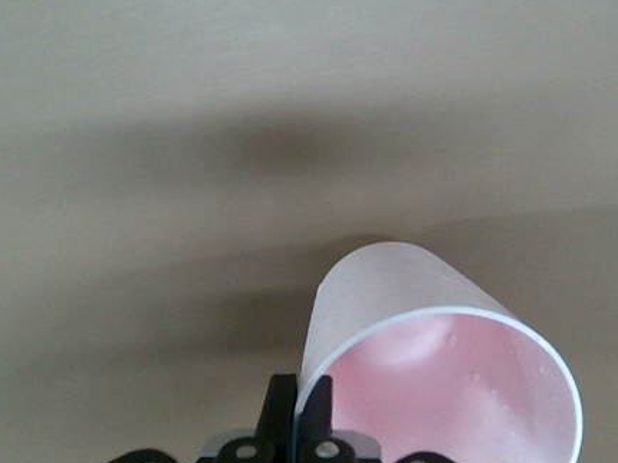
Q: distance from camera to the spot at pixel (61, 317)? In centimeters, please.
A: 24.6
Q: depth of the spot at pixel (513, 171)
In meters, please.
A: 0.229
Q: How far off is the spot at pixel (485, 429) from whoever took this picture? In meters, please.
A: 0.176
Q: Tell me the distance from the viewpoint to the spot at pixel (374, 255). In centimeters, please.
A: 21.2
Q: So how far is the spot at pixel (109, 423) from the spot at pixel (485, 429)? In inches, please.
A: 6.7
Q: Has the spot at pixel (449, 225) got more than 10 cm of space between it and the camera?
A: yep
